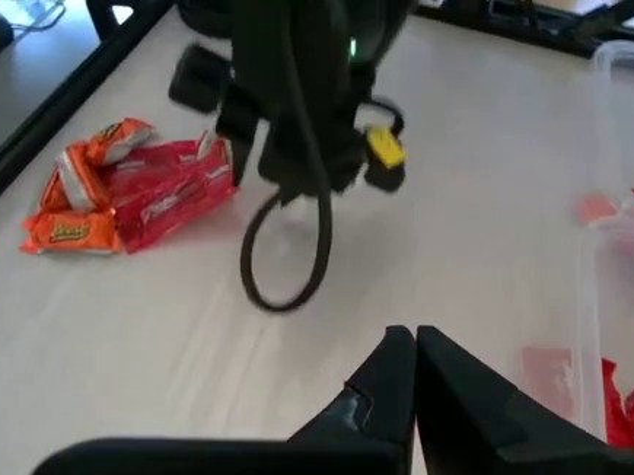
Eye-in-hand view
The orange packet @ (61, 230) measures 0.035 m across.
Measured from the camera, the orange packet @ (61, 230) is 0.390 m away.
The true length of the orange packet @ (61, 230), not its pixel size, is 0.072 m.
